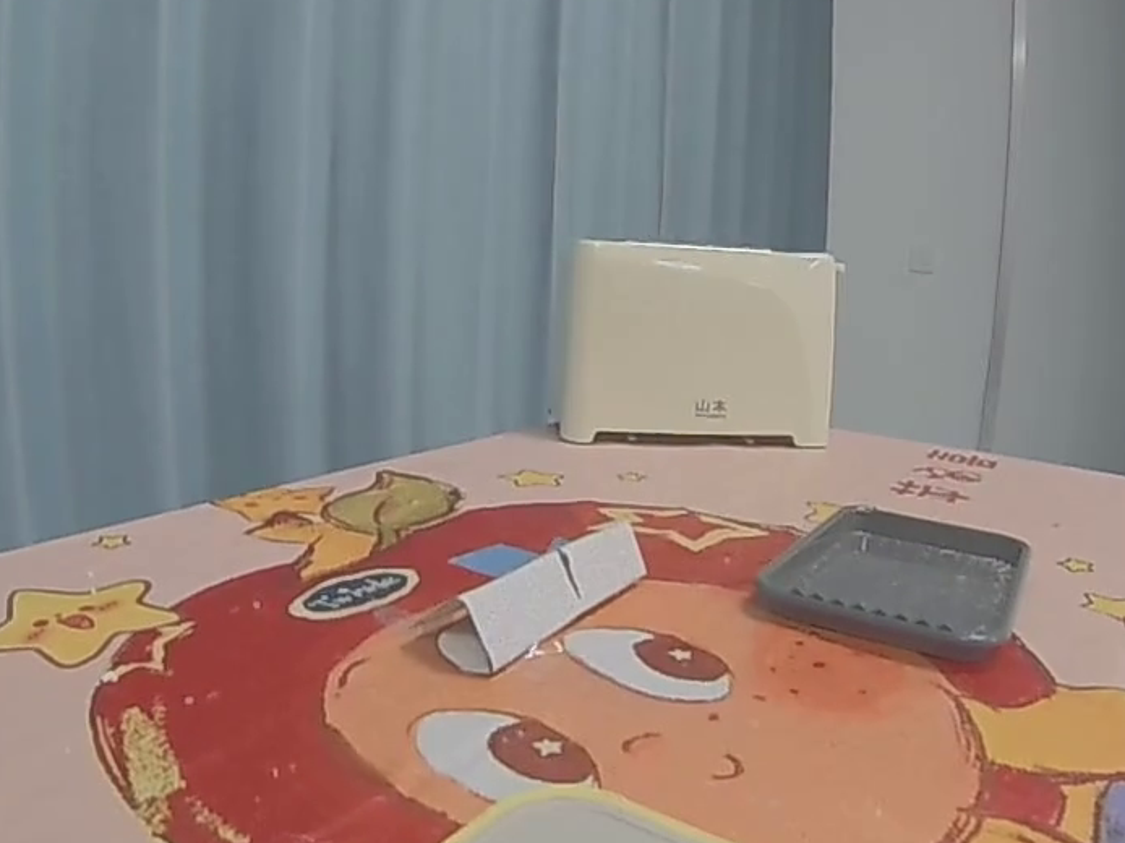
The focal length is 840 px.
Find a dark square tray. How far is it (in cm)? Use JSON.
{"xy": [889, 577], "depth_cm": 37.9}
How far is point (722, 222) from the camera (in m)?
2.09
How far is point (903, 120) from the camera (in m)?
2.57
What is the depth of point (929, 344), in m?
2.67
